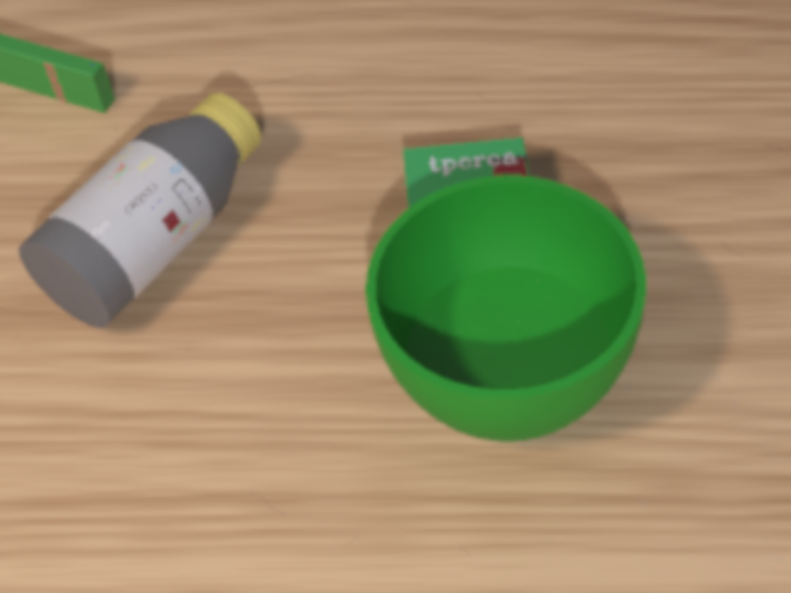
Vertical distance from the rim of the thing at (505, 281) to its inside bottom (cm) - 4.3 cm
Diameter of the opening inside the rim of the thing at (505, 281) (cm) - 9.8 cm
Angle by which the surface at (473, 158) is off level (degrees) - 0 degrees
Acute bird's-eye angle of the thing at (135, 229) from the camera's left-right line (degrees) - 54 degrees
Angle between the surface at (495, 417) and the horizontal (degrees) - 83 degrees
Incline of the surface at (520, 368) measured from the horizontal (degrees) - 0 degrees
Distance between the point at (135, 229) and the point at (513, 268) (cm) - 15.3 cm
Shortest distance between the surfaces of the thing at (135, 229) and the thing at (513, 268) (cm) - 8.4 cm
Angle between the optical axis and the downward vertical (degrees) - 37 degrees
